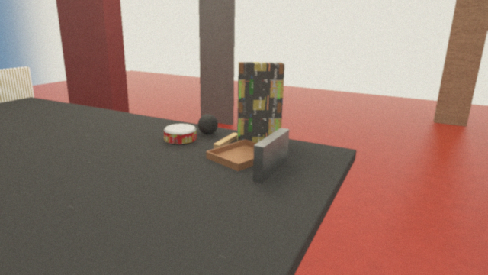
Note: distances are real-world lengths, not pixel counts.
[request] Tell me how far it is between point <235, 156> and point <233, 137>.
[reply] approx. 0.128 m
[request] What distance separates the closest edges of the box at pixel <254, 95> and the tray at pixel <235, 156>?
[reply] approx. 0.012 m
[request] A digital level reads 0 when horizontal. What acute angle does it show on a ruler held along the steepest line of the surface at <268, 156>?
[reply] approx. 90 deg
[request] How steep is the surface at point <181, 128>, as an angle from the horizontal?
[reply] approx. 1 deg
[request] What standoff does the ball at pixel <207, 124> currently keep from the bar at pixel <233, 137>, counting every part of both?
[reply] approx. 0.048 m
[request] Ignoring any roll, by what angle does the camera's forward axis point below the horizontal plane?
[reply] approx. 18 deg
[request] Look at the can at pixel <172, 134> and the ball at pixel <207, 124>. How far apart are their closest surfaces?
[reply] approx. 0.021 m
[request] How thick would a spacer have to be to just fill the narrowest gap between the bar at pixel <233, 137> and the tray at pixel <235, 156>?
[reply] approx. 0.024 m
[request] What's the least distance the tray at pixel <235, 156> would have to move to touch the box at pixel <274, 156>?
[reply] approx. 0.017 m
